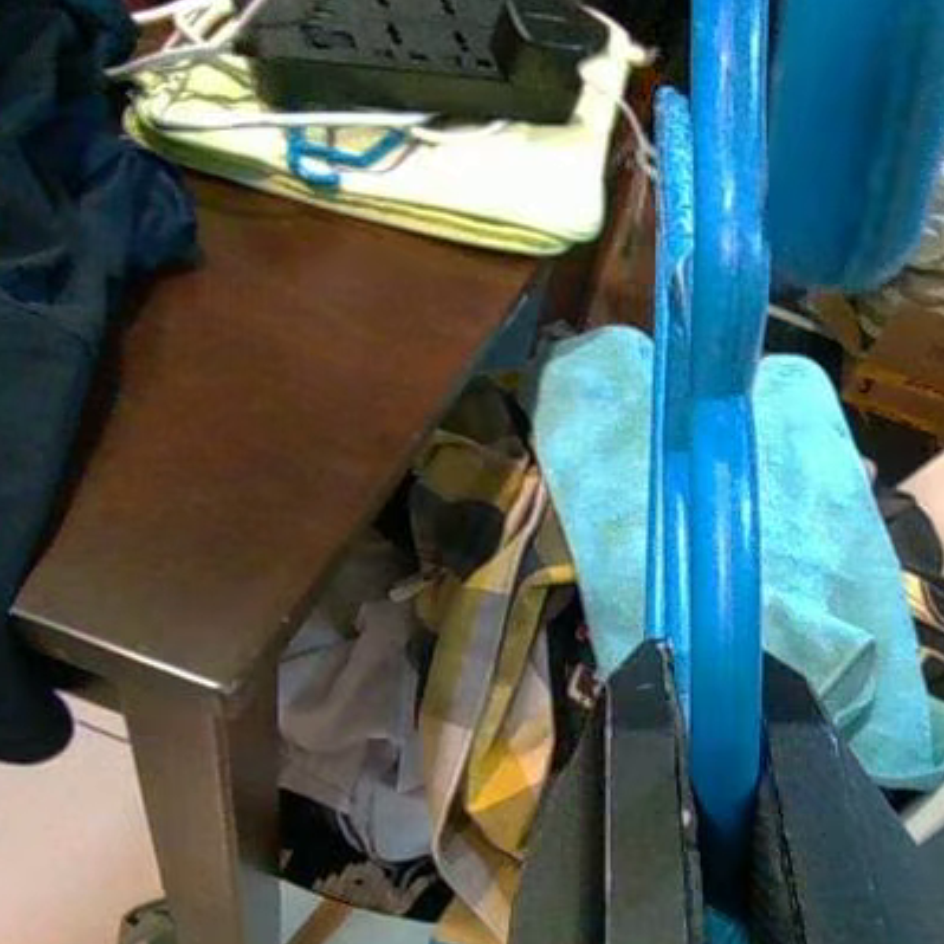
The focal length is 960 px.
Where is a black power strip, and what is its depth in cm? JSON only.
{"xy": [479, 50], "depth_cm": 55.7}
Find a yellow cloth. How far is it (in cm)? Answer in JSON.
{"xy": [519, 188], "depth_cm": 53.7}
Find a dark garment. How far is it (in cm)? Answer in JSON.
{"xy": [10, 207], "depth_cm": 35.3}
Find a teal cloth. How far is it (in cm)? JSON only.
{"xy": [836, 602], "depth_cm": 52.4}
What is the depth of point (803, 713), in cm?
8.7
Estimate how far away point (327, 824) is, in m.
0.573
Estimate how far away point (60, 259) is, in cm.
37.0
